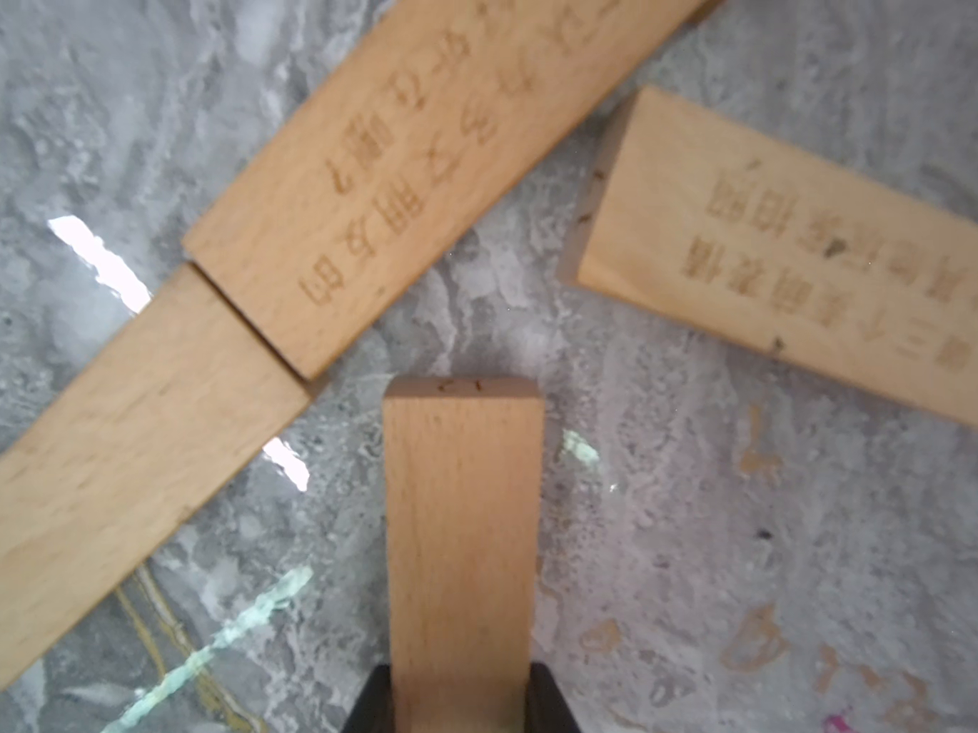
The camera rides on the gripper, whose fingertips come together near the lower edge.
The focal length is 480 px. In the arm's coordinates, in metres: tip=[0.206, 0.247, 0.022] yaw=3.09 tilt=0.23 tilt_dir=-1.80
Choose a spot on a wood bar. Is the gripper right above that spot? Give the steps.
Wood bar: pixel (462, 579)
Spot straight below the gripper: (456, 694)
Gap right in the image ≈ 0.001 m
Gap up in the image ≈ 0.029 m
Image right, in the arm's axes = (cos(yaw), sin(yaw)) = (cos(3.09), sin(3.09)) = (-0.999, 0.052)
Image up, in the arm's axes = (-sin(yaw), cos(yaw)) = (-0.052, -0.999)
Move = gap right * image right + gap up * image up = 0.001 * (-0.999, 0.052) + 0.029 * (-0.052, -0.999) = (-0.003, -0.029) m
Goal = tip + move = (0.206, 0.247) + (-0.003, -0.029) = (0.203, 0.218) m
Distance to move = sqrt((-0.003)^2 + (-0.029)^2) = 0.029 m
Lined up (within 0.02 m)? 0.029 >= 0.02, so no
